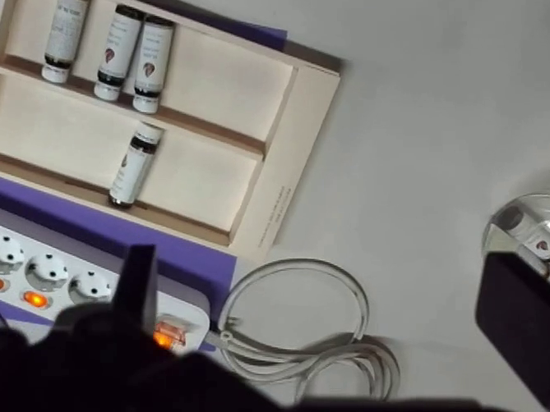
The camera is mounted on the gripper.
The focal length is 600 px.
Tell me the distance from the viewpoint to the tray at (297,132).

That's 52.5cm.

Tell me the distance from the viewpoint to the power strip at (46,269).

That's 56.3cm.

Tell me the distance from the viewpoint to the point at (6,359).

That's 9.9cm.

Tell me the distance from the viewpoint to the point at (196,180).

That's 55.2cm.

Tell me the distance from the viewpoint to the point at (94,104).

That's 51.6cm.

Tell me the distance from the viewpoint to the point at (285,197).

That's 54.5cm.

